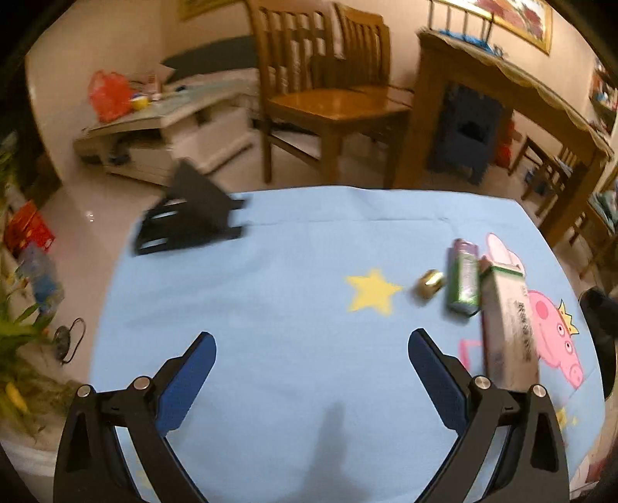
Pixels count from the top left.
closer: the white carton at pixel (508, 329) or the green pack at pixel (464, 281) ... the white carton
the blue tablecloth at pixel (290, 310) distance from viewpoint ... 19 centimeters
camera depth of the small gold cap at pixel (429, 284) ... 19 centimeters
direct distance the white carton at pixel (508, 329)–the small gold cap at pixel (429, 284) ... 9 centimeters
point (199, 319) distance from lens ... 18 centimeters
